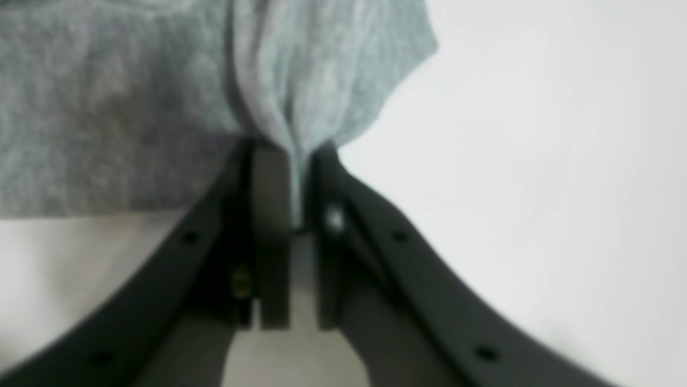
Input: Give the depth of the spot at pixel column 410, row 243 relative to the camera.
Output: 83 millimetres
Input: Find the distance between the spot at pixel column 178, row 107 and the camera.
Output: 111 millimetres
Input: Estimate the camera's range to the spot at pixel column 166, row 121.
Output: 111 millimetres
Input: From the camera, how far is the spot at pixel column 592, row 77?
Output: 150 millimetres
Input: How far from the spot at pixel column 644, row 104 is the spot at pixel column 410, row 243?
Output: 112 millimetres
Input: Please tell me the depth of the spot at pixel column 532, row 290 as seen from the camera.
Output: 141 millimetres
